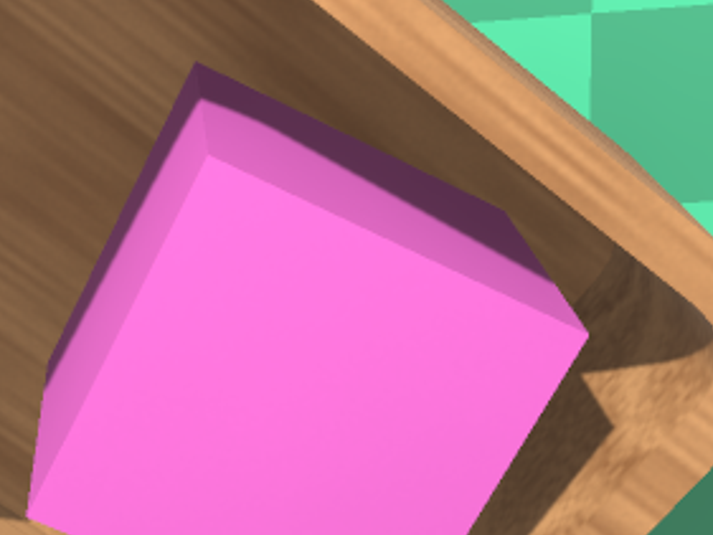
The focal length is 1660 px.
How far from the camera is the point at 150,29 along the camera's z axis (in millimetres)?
204

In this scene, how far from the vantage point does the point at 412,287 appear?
0.561ft

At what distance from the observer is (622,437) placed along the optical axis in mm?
190

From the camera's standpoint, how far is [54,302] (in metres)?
0.21

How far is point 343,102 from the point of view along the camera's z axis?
0.21 metres

